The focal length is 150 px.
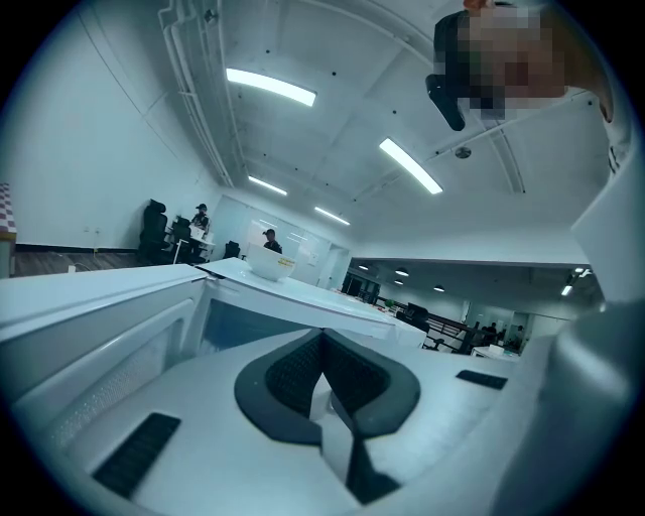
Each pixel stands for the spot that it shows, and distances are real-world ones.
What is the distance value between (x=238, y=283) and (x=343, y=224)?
578.1 centimetres

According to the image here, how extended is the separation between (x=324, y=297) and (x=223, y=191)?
6084 mm

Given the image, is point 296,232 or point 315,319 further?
point 296,232

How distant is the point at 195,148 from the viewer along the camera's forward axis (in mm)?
2542

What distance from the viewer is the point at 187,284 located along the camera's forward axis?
0.107 m

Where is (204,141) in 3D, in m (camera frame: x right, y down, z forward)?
(-2.699, -2.634, 2.478)

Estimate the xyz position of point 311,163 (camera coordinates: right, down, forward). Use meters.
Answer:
(-0.274, -2.604, 3.911)

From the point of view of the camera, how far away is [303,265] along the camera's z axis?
17.122 ft

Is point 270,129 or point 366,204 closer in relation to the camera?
point 270,129

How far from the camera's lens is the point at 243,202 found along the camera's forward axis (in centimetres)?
484.1

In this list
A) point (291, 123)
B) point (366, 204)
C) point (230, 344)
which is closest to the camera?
point (230, 344)

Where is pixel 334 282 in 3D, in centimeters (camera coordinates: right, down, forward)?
(44.3, 95.7, 536.7)

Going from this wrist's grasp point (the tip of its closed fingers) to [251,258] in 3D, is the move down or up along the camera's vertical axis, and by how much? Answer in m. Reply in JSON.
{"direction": "up", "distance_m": 0.049}

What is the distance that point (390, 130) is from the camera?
210.6 centimetres

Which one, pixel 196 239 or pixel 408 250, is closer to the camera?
pixel 196 239

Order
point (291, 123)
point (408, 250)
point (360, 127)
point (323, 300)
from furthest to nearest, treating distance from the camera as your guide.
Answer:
point (408, 250) → point (291, 123) → point (360, 127) → point (323, 300)

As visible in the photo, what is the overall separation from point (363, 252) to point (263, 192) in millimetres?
4144

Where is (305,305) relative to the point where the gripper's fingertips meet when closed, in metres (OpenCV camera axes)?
(-0.030, 0.017, 0.099)

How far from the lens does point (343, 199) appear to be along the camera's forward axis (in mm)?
5068

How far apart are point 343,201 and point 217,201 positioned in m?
4.473

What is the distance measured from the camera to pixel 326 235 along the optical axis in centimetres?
550.9

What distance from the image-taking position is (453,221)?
2.594 metres

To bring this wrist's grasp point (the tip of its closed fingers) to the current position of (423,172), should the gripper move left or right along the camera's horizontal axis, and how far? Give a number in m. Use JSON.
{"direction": "right", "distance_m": 1.395}

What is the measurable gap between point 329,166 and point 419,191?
2.432m

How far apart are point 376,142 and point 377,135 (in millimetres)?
172

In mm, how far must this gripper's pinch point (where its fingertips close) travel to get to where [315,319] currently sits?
115

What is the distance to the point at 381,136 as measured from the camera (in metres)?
2.315
